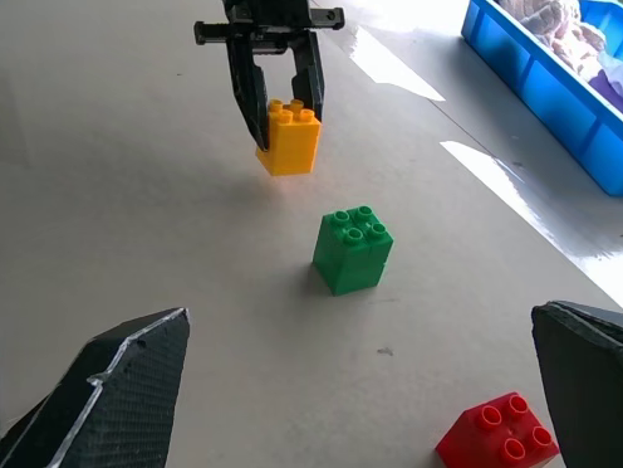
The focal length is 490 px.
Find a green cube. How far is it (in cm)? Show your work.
Pixel: (351, 252)
Opposite edges: (342, 211), (362, 288)
Size in the image = sqrt((362 - 342)^2 + (288 - 211)^2) = 80 px
True size: about 4.6 cm
Depth = focal length * true size / size in the image = 490 * 4.6 / 80 = 28.2 cm
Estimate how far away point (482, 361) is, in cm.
26.3
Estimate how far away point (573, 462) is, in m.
0.08
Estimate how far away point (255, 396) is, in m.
0.23
